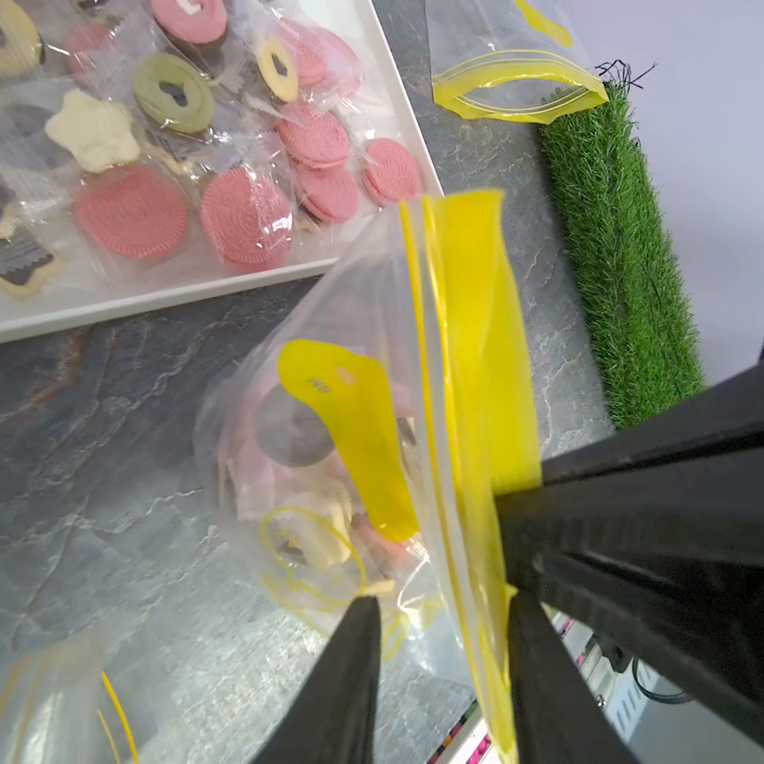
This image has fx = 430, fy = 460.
Input: What translation, sideways and vertical only, points the jaws at the tray at pixel x=85, y=316 (mm)?
Output: left: 151 mm, then up: 26 mm
Input: Find the left/right offset of the empty bag at pixel x=515, y=100 relative to the tips of the gripper. In mm, please.
Output: right: 72 mm
Input: Quick check: fingertips to the empty bag at pixel x=515, y=100, along the approach axis, how far (mm)?
Output: 390 mm
Input: Would the gripper still be short of the tray at pixel x=85, y=316 after advancing 55 mm in the direction it points? Return a boolean.
Output: true
